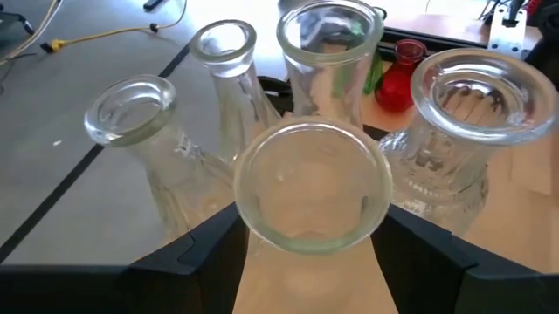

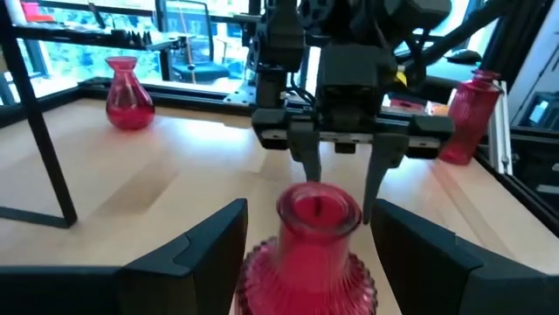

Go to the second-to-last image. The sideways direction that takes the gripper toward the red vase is right.
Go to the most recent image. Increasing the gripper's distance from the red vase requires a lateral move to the right.
